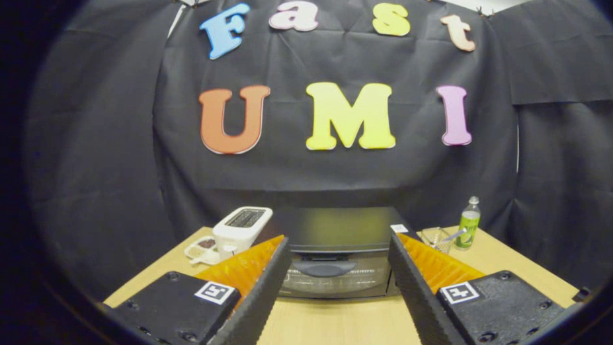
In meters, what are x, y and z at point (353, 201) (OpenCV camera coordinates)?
(0.170, 0.123, 0.780)

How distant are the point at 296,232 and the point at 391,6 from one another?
127.9 centimetres

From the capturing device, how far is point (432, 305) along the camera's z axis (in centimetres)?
6.0

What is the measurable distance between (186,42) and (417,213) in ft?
4.878

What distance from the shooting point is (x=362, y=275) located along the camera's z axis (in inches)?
14.37

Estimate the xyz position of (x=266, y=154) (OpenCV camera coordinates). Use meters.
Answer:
(-0.155, -0.074, 0.813)

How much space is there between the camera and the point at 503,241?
758 millimetres

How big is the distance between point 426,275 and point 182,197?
1.000 meters

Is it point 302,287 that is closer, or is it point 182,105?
point 302,287

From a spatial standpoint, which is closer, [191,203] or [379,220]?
[379,220]

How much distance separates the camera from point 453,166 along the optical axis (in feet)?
2.490

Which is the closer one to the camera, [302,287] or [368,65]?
[302,287]

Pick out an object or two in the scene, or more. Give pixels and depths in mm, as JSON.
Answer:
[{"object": "closed toaster oven", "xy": [334, 251], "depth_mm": 343}]

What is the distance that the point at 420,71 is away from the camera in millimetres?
771

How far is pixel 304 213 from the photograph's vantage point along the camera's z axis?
539 millimetres

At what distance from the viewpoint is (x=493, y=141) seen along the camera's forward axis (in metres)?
0.734

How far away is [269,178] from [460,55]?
1133mm

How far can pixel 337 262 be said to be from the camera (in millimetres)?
346
